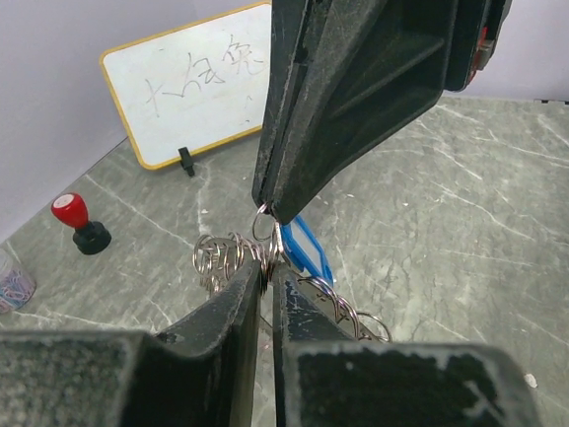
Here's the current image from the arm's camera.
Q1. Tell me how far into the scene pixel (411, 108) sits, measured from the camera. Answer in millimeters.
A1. 143

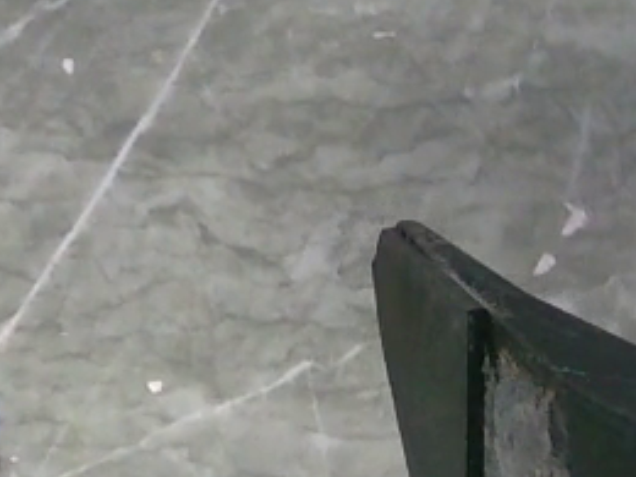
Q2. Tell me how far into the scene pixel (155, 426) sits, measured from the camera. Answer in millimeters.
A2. 287

